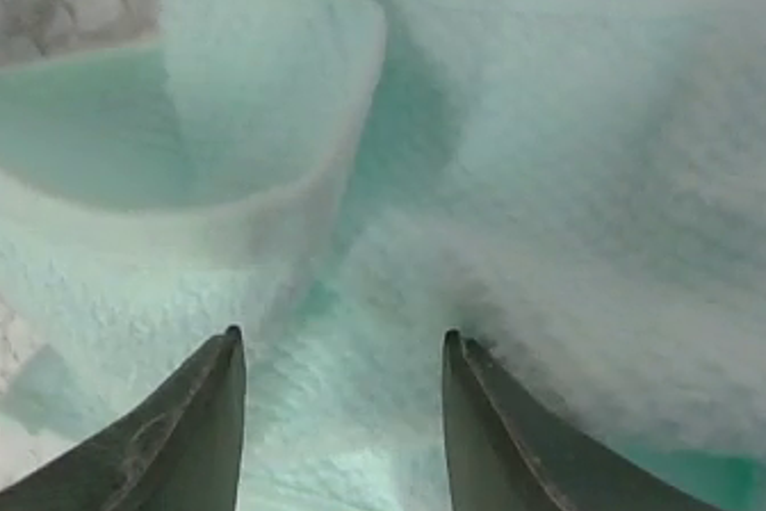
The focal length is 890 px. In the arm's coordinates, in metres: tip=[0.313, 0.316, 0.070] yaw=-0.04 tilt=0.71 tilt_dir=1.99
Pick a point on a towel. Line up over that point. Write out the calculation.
Towel: pixel (388, 138)
Spot straight below the gripper: (390, 307)
Error right in the picture ≈ -0.004 m
Error up in the picture ≈ 0.031 m
Picture right, in the arm's axes = (cos(yaw), sin(yaw)) = (cos(-0.04), sin(-0.04)) = (0.999, -0.040)
Picture up, in the arm's axes = (-sin(yaw), cos(yaw)) = (0.040, 0.999)
Move = error right * picture right + error up * picture up = -0.004 * (0.999, -0.040) + 0.031 * (0.040, 0.999) = (-0.003, 0.031) m
New position = tip + move = (0.313, 0.316) + (-0.003, 0.031) = (0.310, 0.347) m
Distance to move = sqrt((-0.003)^2 + 0.031^2) = 0.031 m
Lined up already (within 0.02 m)? 0.031 >= 0.02, so no
